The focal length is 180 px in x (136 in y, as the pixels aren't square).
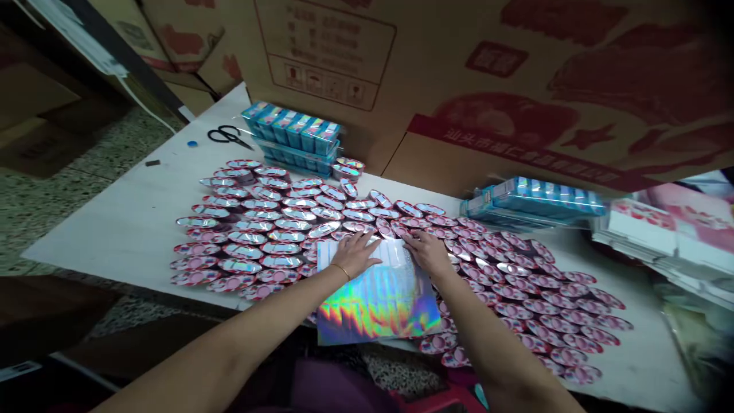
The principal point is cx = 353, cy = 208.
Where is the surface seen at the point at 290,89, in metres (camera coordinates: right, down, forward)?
(-0.142, -0.354, 0.407)

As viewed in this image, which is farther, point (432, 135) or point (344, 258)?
point (432, 135)

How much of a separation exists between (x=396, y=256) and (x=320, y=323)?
0.239m

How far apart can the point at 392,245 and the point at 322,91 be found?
0.490m

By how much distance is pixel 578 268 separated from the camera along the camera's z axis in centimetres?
64.9

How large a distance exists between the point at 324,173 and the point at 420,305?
0.505 m

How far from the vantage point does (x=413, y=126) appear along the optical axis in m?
0.412

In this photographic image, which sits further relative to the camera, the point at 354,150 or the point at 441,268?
the point at 354,150

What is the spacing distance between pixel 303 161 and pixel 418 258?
0.457 metres

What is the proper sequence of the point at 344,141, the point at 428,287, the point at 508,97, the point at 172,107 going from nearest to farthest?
the point at 508,97 → the point at 428,287 → the point at 344,141 → the point at 172,107

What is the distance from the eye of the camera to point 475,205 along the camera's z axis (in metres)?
0.541

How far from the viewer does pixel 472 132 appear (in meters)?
0.393

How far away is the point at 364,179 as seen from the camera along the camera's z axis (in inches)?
23.62

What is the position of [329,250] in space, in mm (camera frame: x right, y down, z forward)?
(-58, 132, 428)

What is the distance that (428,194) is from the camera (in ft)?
2.065

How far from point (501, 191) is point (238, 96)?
1.022m

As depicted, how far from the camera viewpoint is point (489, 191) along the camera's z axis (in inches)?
19.61

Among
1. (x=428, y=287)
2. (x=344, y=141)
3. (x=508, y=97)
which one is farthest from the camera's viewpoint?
(x=344, y=141)

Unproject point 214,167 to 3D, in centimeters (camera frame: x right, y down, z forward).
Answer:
(-43.7, -16.9, 56.4)

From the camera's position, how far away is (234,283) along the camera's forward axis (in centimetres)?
37.9

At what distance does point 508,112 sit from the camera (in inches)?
13.13

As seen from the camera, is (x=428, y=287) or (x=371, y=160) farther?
(x=371, y=160)

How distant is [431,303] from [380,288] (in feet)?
0.395
